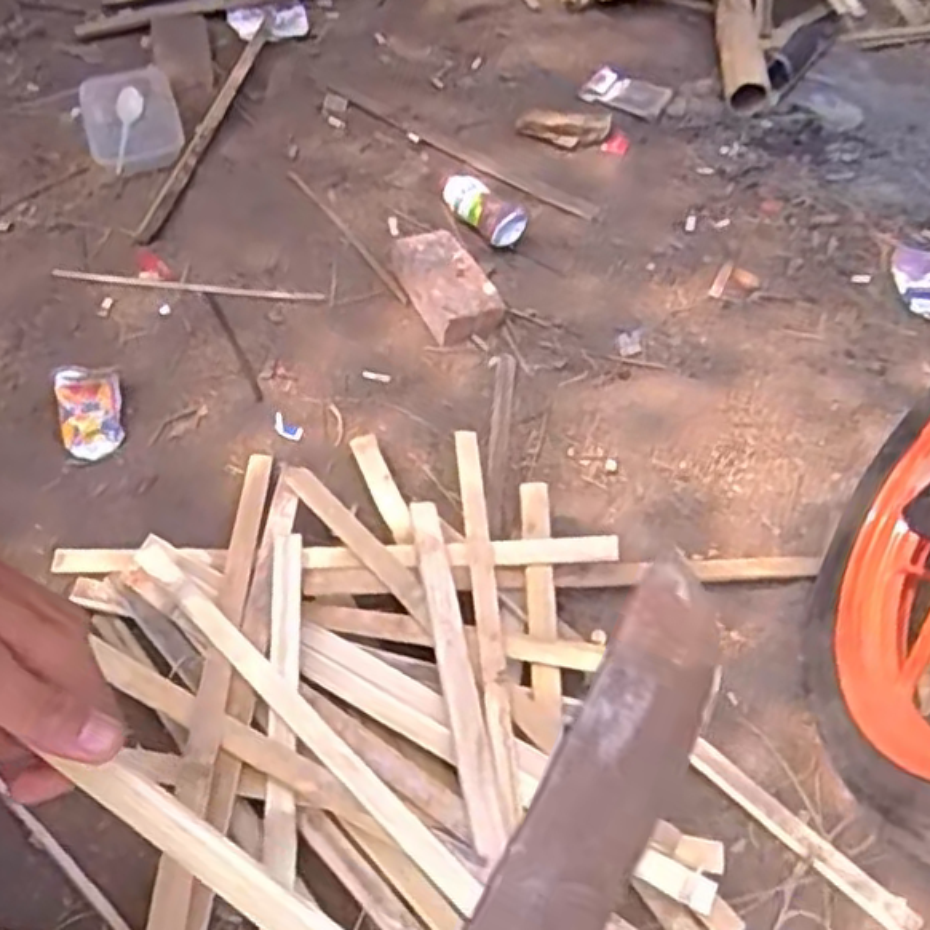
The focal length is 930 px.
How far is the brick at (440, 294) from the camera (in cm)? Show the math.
Edges: (414, 234), (478, 334)
True size ≈ 14.0 cm
Apparent size = √((478 − 414)² + (334 − 234)²) = 119 px
Depth = focal length × true size / apparent size = 930 × 14.0 / 119 = 109.4 cm
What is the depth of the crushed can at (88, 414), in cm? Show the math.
Edges: (89, 368), (89, 462)
True size ≈ 9.7 cm
Apparent size = 462 − 368 = 94 px
Depth = focal length × true size / apparent size = 930 × 9.7 / 94 = 96.0 cm
